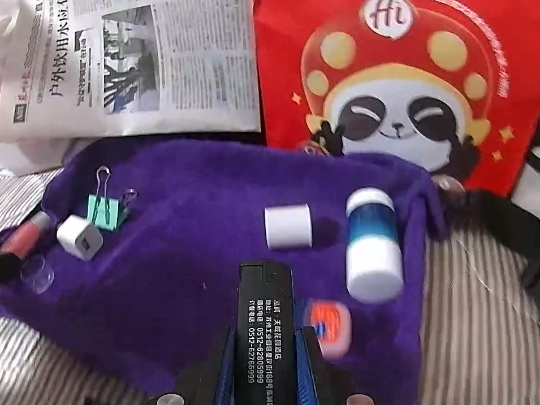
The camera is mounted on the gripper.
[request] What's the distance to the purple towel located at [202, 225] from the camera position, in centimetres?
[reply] 27.9 centimetres
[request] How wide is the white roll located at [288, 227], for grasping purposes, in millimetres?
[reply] 33 millimetres
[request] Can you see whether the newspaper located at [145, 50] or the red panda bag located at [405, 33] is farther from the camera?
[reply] the newspaper
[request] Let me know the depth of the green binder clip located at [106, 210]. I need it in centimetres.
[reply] 28.4 centimetres
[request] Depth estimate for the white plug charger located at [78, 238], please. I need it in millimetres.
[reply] 252 millimetres
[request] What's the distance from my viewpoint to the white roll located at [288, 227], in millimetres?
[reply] 240 millimetres
